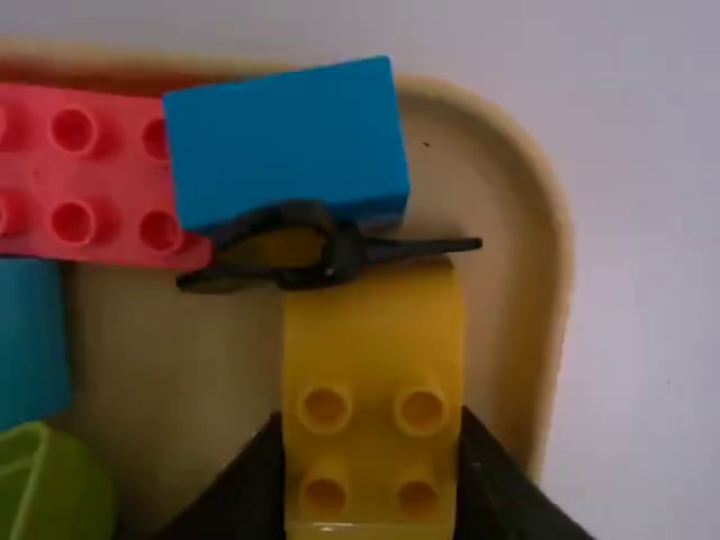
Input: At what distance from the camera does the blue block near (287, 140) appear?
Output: ~63 millimetres
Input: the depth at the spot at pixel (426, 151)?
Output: ~90 millimetres
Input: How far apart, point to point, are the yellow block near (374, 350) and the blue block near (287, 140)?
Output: ~37 millimetres
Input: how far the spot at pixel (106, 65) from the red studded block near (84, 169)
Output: ~20 millimetres
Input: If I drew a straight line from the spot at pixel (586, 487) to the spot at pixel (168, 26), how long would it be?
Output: ~140 millimetres
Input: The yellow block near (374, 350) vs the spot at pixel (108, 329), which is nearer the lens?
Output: the yellow block near (374, 350)
